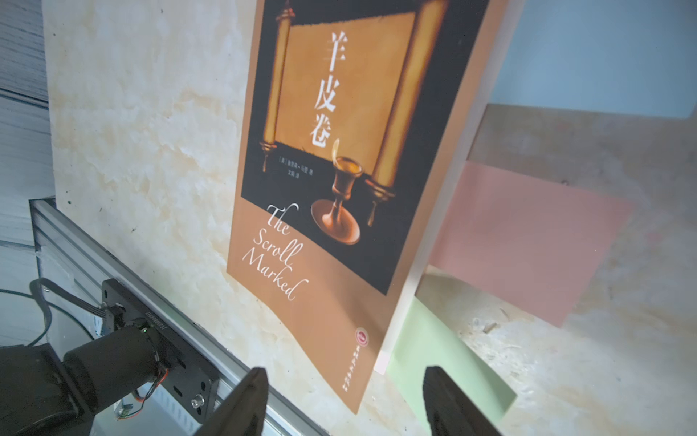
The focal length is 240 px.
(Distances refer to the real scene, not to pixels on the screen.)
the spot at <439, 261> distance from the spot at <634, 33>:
11.5 cm
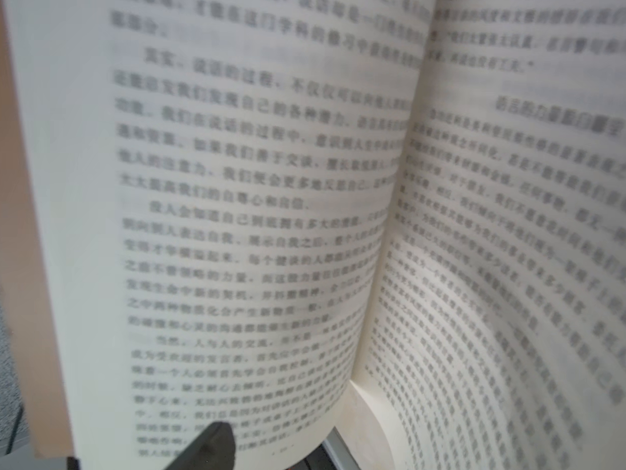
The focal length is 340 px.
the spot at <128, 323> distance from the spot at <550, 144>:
13.3 cm
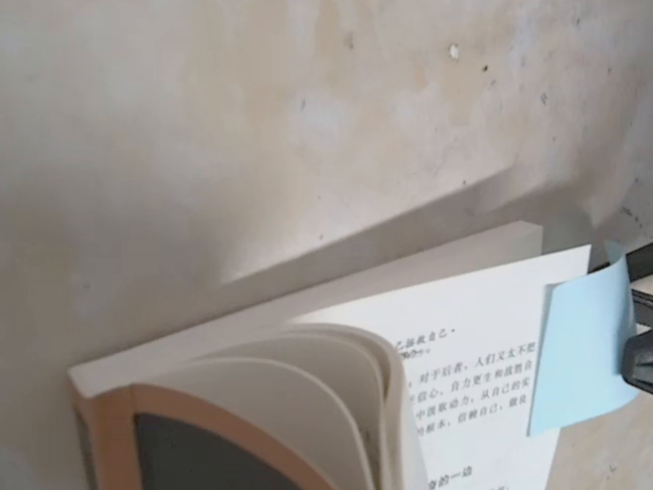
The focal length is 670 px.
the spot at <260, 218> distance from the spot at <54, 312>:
4.7 cm
